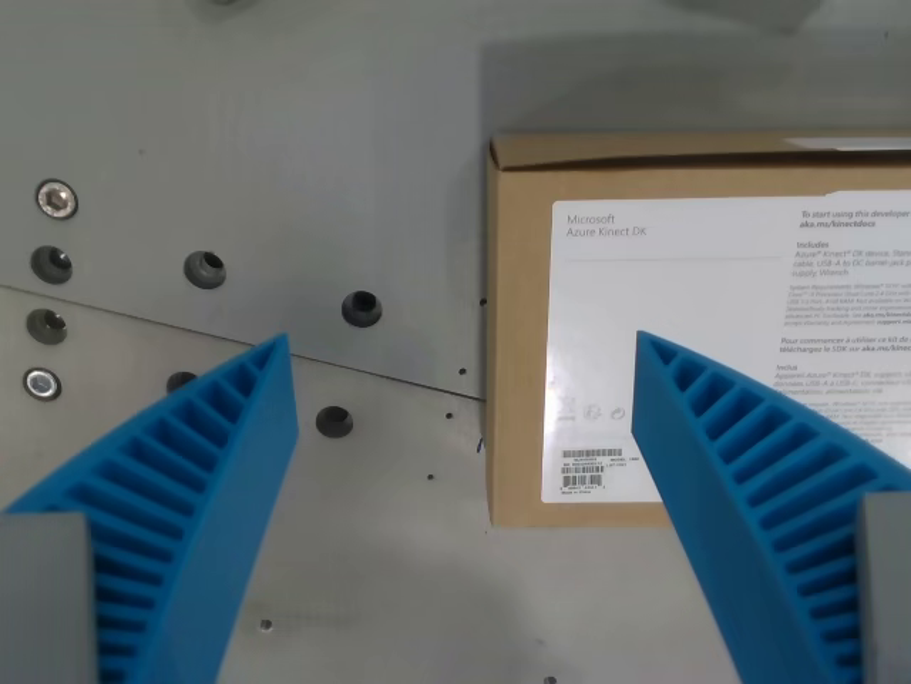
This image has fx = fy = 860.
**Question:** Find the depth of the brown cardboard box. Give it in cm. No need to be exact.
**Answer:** It's 30 centimeters away.

